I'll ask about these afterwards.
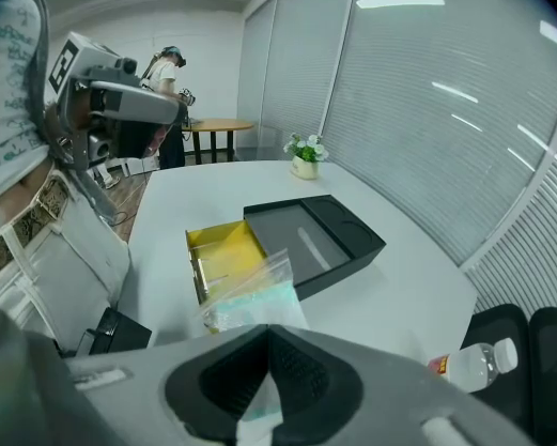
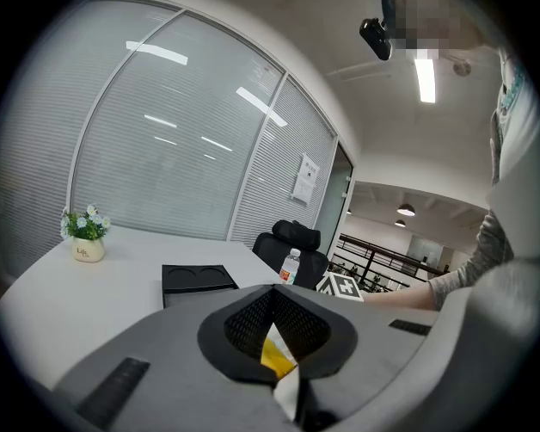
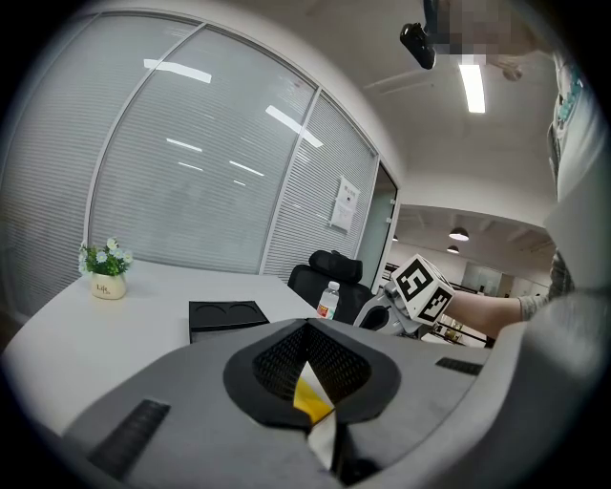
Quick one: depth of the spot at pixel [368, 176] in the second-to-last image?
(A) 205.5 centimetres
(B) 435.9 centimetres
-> A
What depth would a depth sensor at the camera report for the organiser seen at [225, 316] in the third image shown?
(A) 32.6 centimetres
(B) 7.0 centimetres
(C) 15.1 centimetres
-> A
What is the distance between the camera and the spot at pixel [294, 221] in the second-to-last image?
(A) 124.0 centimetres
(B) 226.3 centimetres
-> A
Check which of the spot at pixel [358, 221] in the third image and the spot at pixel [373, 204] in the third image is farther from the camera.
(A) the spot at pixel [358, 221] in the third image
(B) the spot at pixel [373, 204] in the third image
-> B
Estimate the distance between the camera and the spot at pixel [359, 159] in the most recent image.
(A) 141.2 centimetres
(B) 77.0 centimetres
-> A
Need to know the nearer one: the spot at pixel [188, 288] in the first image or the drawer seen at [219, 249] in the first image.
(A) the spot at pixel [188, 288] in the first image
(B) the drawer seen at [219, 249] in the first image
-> A
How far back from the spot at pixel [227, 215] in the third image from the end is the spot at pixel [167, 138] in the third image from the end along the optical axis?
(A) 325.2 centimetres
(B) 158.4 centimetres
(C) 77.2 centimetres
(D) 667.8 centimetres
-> C
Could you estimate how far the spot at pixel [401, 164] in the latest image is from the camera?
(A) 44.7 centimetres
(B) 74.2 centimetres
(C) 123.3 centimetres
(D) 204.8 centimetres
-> D
